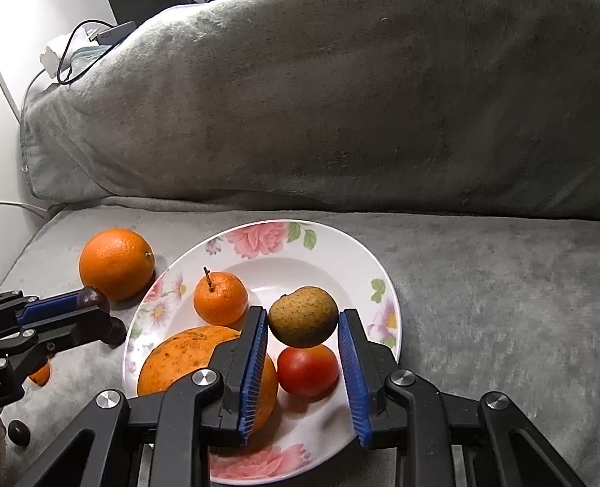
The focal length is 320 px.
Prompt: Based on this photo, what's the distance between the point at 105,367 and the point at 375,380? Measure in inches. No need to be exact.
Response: 9 inches.

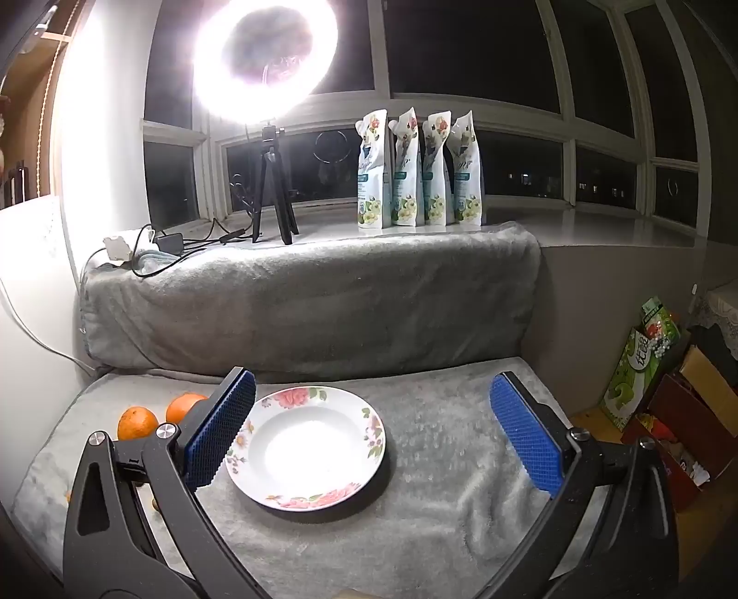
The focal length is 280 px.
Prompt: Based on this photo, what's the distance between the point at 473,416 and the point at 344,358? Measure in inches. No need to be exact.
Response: 8 inches.

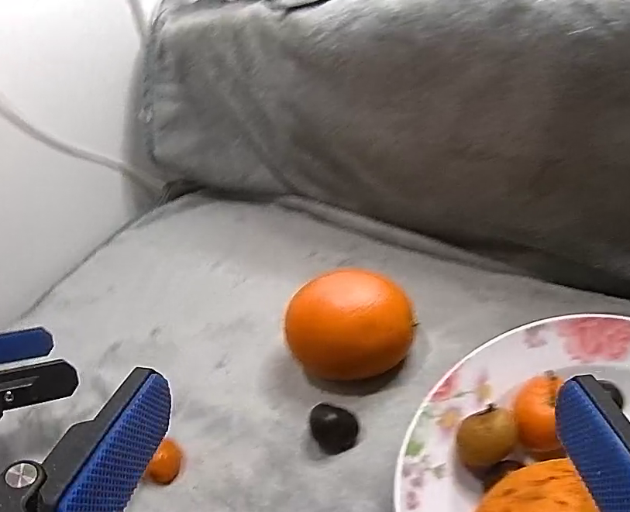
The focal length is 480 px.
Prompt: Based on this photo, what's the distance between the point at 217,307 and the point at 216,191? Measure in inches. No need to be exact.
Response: 8 inches.

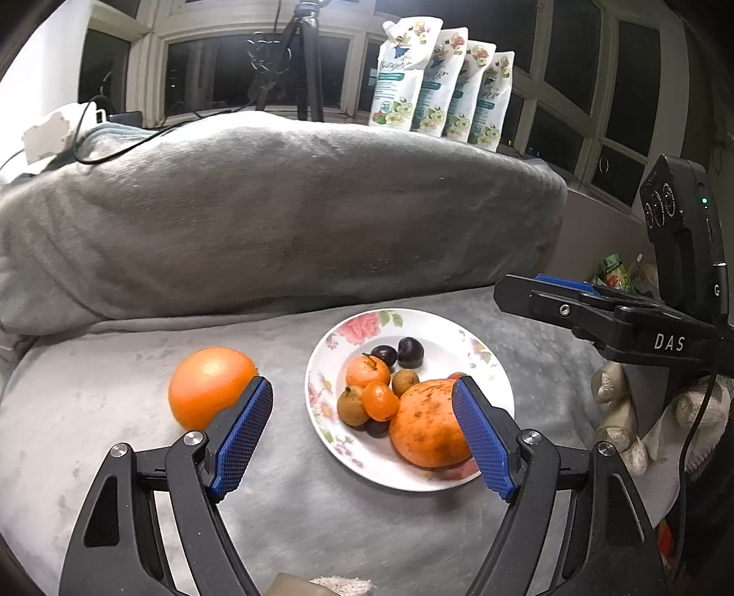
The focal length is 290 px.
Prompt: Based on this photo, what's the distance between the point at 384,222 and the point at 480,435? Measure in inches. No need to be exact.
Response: 9 inches.

